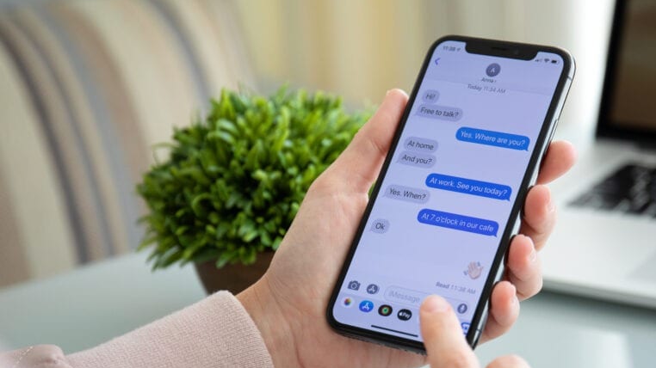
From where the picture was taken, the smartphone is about 64.4 centimetres away.
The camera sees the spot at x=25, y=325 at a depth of 74.2 centimetres.
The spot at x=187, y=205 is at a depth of 67.7 centimetres.
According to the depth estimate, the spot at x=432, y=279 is 62.6 centimetres from the camera.
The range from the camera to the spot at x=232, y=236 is 66.3 centimetres.
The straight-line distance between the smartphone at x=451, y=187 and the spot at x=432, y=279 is 4.7 centimetres.
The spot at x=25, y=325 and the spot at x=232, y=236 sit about 15.4 centimetres from each other.
